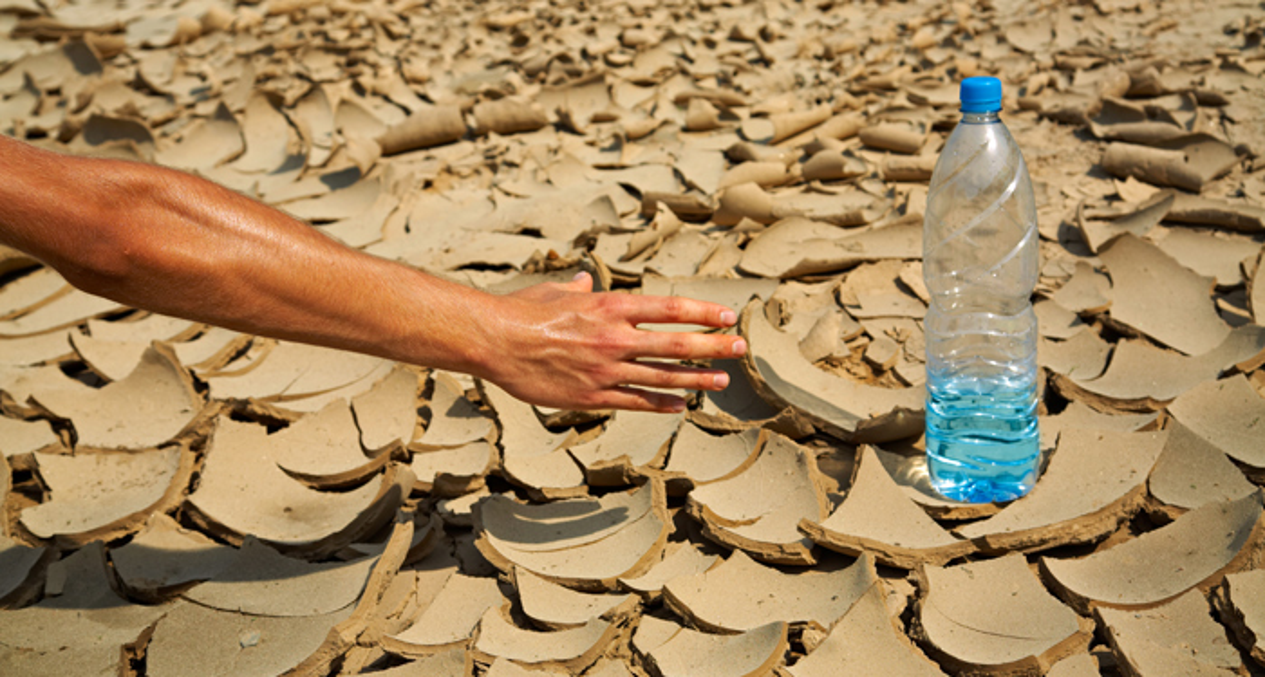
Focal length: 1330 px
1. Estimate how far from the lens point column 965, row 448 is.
89.0 cm
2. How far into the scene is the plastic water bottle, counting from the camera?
102.9 cm
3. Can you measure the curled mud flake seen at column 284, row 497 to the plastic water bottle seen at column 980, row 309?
54.0 cm
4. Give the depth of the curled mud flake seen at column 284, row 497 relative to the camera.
93.8 cm
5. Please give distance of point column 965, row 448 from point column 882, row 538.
10.6 cm
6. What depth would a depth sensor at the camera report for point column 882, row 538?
82.6 cm
